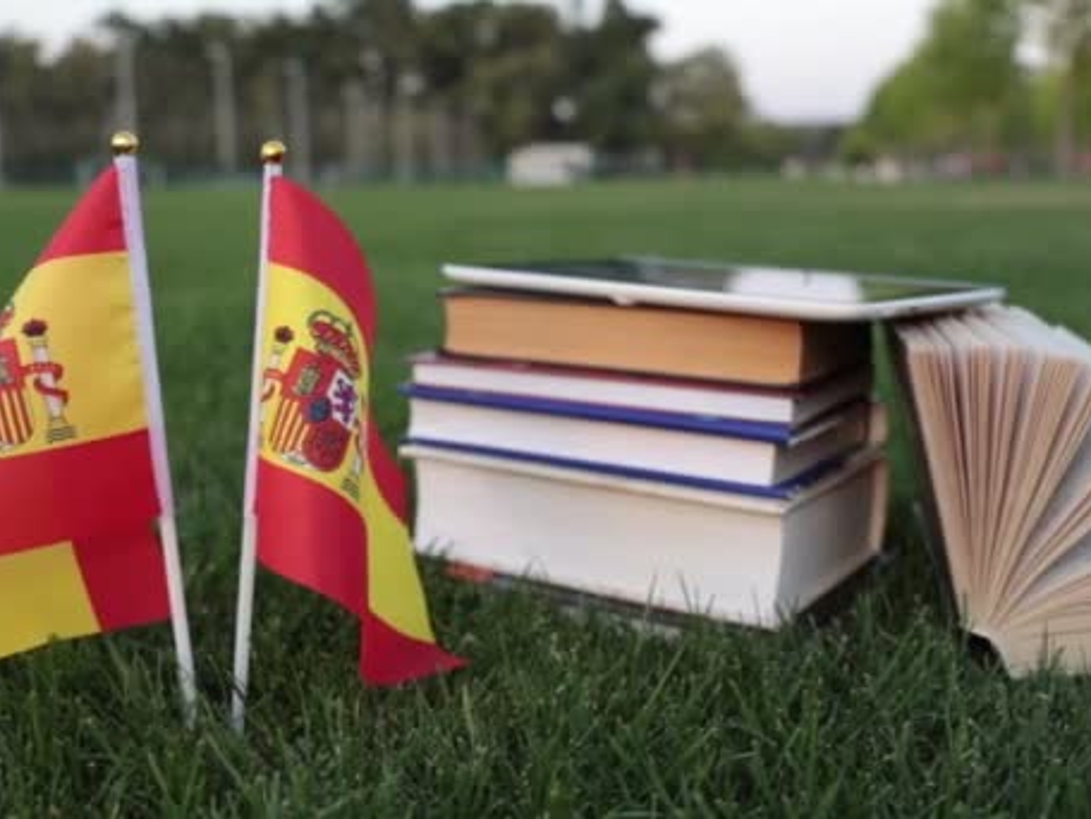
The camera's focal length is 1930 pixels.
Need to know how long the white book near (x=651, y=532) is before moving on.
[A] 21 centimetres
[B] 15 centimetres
[A]
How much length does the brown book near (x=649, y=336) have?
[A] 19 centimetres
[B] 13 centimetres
[A]
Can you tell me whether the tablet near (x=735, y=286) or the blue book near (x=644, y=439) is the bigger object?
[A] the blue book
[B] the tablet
[B]
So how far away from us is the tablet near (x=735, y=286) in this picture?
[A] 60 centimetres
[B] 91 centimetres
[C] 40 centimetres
[B]
